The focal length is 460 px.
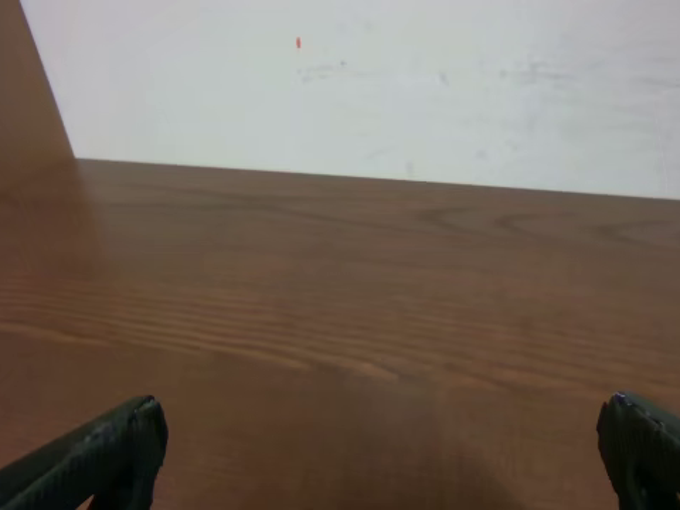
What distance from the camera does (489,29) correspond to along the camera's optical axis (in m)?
0.49

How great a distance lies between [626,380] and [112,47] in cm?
66.1

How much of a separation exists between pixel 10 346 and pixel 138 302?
91 millimetres

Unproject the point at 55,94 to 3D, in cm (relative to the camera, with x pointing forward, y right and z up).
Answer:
(64.5, -37.5, 21.4)

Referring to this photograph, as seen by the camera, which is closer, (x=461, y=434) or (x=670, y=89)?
(x=461, y=434)

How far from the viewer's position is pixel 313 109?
0.58 meters

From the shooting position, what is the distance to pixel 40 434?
0.30 m

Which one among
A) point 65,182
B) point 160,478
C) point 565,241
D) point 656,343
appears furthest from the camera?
point 65,182

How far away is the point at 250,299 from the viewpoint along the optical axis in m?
0.41

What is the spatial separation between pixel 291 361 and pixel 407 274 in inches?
5.71

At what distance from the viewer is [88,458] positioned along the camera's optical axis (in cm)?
7.5

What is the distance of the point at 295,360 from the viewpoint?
342mm

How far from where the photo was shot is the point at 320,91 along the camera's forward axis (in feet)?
1.87

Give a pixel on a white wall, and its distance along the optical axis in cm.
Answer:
(495, 85), 52.2 cm

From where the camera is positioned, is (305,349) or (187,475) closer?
(187,475)

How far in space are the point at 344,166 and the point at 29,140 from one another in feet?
1.33

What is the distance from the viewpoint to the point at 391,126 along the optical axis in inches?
22.55

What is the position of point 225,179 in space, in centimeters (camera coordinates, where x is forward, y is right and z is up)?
(63.4, -15.0, 10.2)
